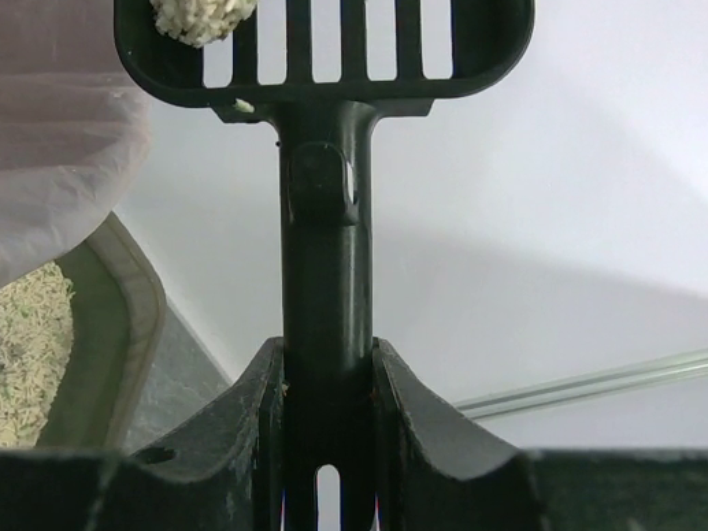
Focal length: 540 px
the surface at <259, 515> depth from viewpoint: 8.2 centimetres.
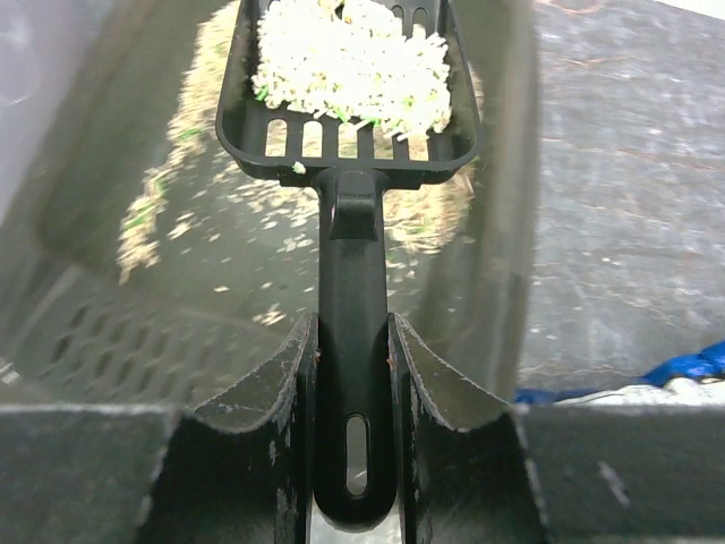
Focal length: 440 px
the surface at <91, 313> depth from viewpoint: 19.8 centimetres.
